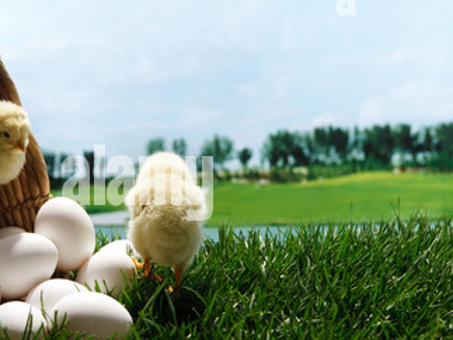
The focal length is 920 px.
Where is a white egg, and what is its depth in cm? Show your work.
Pixel: (93, 316)
Endpoints: (53, 308), (132, 323)
Size in the image = sqrt((132 - 53)**2 + (323 - 308)**2) = 80 px
Physical size ~ 5.5 cm
Distance from the camera = focal length * physical size / size in the image = 920 * 5.5 / 80 = 63.2 cm
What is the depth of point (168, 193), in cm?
66.2
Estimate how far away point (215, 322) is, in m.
0.651
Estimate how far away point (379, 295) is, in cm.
70.9
